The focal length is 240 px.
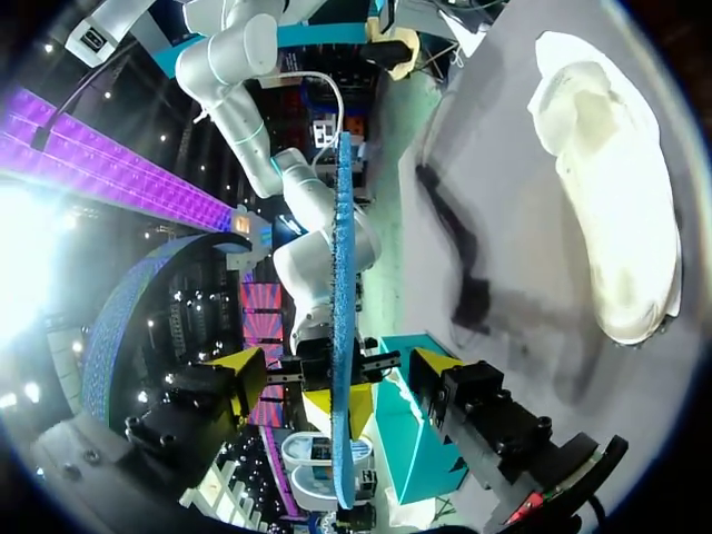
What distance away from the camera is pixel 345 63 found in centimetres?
322.9

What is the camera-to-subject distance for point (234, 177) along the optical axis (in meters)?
6.184

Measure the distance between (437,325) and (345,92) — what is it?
16.219 feet

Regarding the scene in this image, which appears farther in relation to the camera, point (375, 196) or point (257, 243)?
point (257, 243)

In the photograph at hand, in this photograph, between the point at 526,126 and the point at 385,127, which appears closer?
the point at 526,126

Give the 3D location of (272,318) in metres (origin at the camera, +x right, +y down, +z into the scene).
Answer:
(-2.228, 1.525, 6.515)

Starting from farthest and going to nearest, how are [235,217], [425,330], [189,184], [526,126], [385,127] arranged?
[235,217]
[189,184]
[385,127]
[425,330]
[526,126]

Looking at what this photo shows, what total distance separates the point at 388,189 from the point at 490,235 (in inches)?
139.87

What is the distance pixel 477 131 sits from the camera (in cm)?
33.0

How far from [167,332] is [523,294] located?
5862 millimetres

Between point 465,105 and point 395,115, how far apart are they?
3221 mm

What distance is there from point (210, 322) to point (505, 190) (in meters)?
6.830

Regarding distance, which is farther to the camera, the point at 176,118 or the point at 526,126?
the point at 176,118

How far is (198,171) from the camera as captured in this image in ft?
15.568

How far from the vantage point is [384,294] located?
14.283ft

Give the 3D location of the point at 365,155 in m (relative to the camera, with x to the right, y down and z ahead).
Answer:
(0.406, -2.652, 5.177)

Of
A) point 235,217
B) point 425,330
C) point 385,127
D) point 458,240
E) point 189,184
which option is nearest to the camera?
point 458,240

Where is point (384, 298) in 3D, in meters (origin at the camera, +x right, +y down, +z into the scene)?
(0.673, 0.605, 4.364)

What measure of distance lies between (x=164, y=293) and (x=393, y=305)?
476.2 cm

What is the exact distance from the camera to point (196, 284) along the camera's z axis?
504.6 centimetres

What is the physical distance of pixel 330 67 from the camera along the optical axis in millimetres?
3317

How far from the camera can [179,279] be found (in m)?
4.463

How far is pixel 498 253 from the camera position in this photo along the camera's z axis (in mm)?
325
